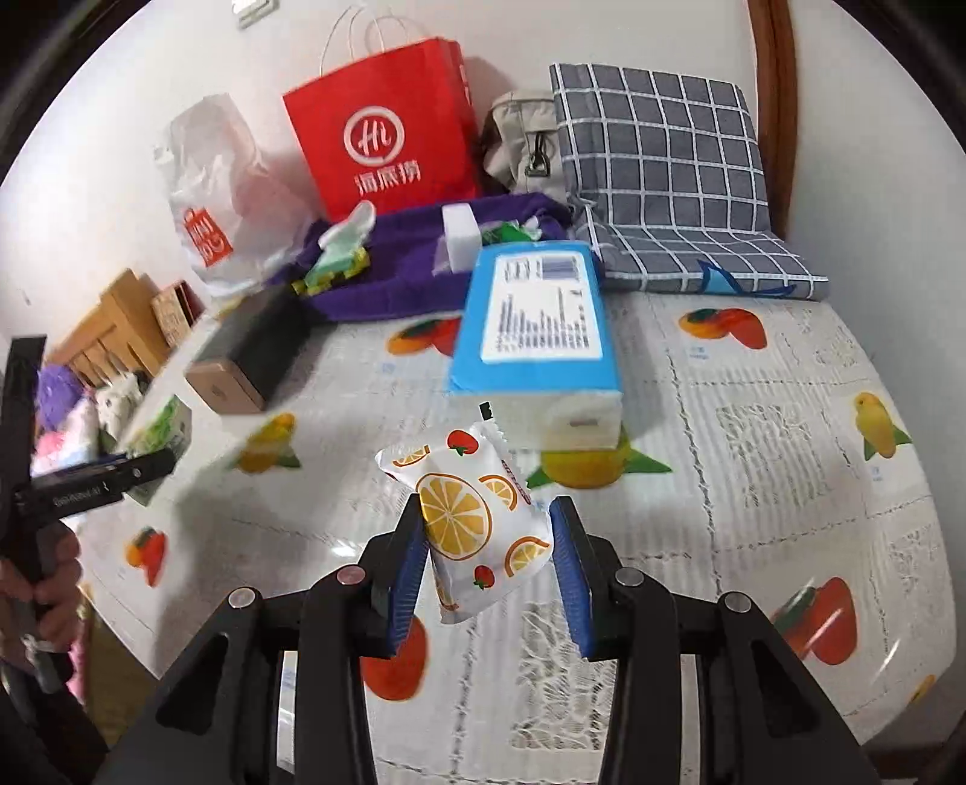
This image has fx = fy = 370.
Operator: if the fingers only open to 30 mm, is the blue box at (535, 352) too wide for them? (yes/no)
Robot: yes
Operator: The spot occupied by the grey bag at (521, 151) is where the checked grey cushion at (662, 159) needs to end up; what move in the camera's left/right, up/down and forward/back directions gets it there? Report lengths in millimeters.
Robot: left 155 mm, up 53 mm and forward 81 mm
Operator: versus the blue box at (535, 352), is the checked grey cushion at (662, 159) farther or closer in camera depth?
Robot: farther
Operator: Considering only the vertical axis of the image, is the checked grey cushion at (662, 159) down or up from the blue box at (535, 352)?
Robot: up
